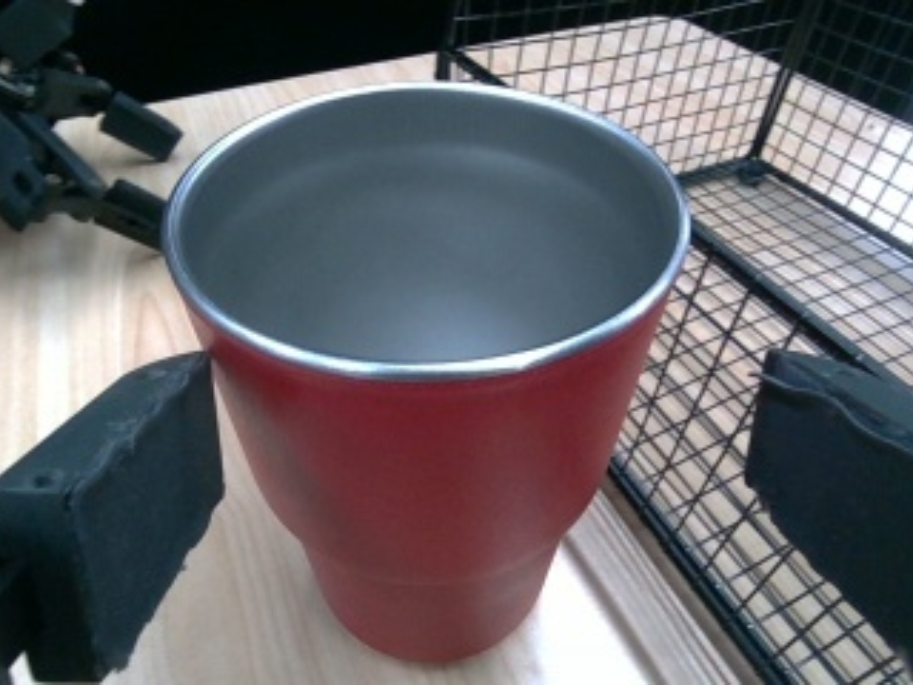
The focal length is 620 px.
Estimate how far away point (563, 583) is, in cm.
18.8
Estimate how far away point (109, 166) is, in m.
0.368
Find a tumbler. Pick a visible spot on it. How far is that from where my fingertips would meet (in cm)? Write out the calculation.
Where the fingertips would meet: pixel (480, 389), depth ≈ 11.2 cm
Tumbler: pixel (429, 429), depth ≈ 8.2 cm
Ahead = object depth - fingertip depth = 8.2 - 11.2 = -3.0 cm
Right of the fingertips ≈ -0.9 cm
Down from the fingertips ≈ 0.3 cm
Straight-line distance = √(ahead² + right² + down²) = √((-3.0)² + (-0.9)² + 0.3²) = 3.1 cm
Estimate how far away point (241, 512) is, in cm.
20.6
